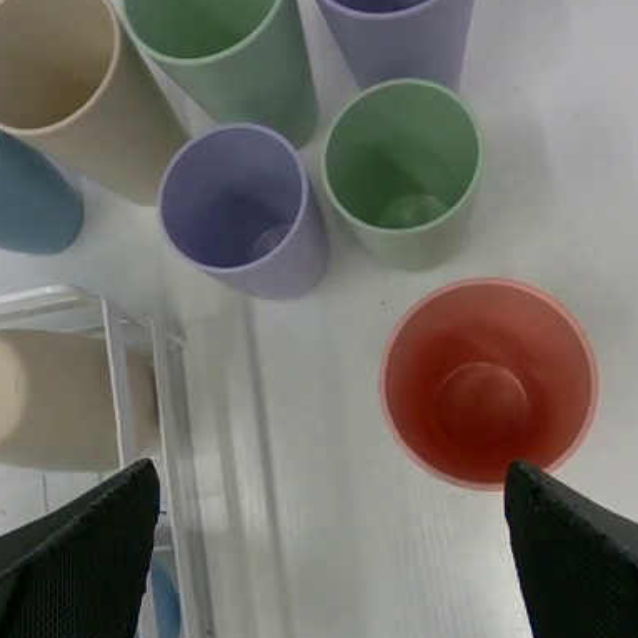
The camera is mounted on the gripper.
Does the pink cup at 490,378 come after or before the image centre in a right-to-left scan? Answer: before
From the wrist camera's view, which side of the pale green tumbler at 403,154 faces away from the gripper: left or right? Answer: right
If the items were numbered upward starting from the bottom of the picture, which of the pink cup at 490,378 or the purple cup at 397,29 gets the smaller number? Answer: the pink cup
